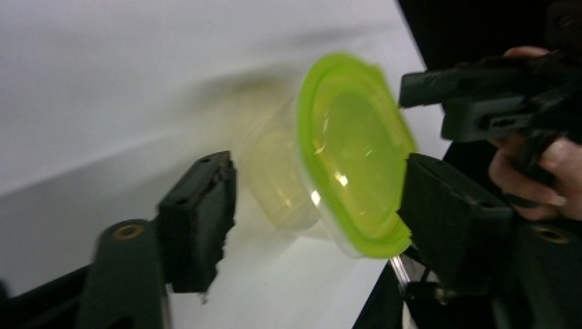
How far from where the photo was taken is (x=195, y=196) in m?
0.074

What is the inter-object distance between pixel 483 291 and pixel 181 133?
13.6 cm

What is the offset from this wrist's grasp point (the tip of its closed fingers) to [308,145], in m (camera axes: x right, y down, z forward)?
(-0.003, -0.015, 0.003)

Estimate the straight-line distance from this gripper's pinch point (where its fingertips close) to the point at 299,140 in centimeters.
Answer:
1.8

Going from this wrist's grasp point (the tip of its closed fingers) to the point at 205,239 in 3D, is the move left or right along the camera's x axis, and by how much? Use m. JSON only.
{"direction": "left", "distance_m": 0.032}

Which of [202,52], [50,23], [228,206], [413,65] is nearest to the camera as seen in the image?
[228,206]

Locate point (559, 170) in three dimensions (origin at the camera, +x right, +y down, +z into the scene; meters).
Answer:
(0.174, 0.004, 0.192)

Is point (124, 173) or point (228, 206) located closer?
point (228, 206)

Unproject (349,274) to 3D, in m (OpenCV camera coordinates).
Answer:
(0.041, 0.078, 0.210)

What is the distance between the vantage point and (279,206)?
18.1 cm

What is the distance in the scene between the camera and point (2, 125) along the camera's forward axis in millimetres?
103

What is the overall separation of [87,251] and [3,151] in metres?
0.044

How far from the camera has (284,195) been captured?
0.611 feet

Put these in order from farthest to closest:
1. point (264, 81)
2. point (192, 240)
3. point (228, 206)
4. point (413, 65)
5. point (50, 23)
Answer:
point (413, 65), point (264, 81), point (50, 23), point (228, 206), point (192, 240)

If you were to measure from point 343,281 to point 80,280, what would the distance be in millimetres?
173

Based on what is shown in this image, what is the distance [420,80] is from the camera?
0.694ft

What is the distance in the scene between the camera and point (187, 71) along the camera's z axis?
0.160m

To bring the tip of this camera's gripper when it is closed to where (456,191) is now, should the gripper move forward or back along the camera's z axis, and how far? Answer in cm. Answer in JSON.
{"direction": "back", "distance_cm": 3.9}

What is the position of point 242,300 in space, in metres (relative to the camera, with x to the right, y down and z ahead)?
(-0.025, 0.068, 0.149)

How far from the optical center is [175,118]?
148mm

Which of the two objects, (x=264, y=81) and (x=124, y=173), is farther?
(x=264, y=81)

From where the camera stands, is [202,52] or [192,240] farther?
[202,52]

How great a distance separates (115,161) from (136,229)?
2.69 inches

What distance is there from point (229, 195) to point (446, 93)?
0.189 meters

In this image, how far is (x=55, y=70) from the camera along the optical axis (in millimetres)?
118

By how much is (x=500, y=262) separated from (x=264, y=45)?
18.7 centimetres

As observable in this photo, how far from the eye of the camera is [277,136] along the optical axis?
0.640 feet
